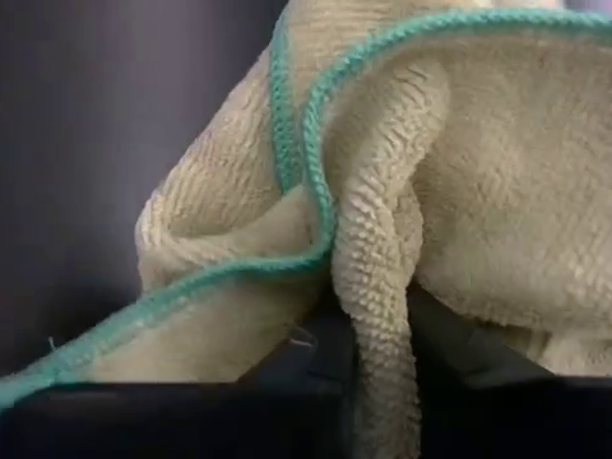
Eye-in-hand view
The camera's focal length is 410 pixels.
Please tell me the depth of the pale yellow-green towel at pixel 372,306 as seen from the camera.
roughly 79 mm
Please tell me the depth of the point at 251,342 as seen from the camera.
roughly 95 mm
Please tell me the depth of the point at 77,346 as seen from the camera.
roughly 98 mm
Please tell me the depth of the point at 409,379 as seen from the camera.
roughly 77 mm
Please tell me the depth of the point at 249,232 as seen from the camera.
roughly 97 mm
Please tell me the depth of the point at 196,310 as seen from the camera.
roughly 95 mm
